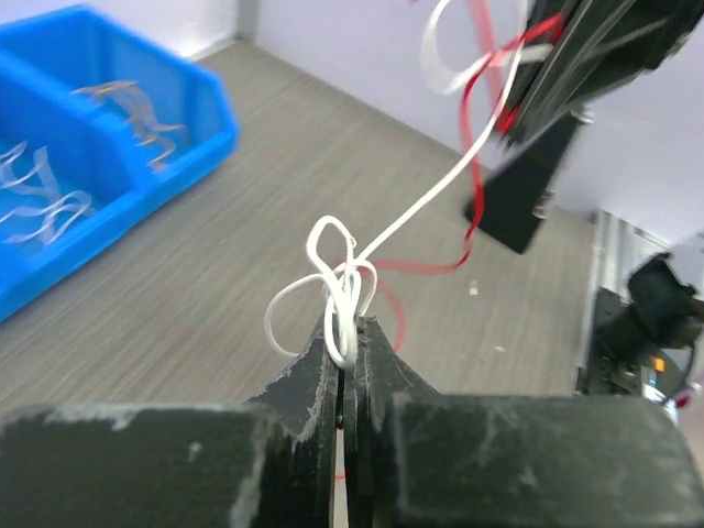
What's the straight distance from the spot at pixel (x=90, y=220) over to the spot at pixel (x=575, y=219) in cm? Tell me briefly. About 70.6cm.
Tell me the distance from the viewpoint to the spot at pixel (x=575, y=219). (Unit: cm) Tell me briefly. About 78.5cm.
How distant is the spot at pixel (x=420, y=127) from the spot at pixel (x=79, y=246) in cm? Tell me briefly. 60.2cm
Distance of the spot at pixel (x=79, y=246) from the lens in cm? Tell me briefly. About 44.3cm.
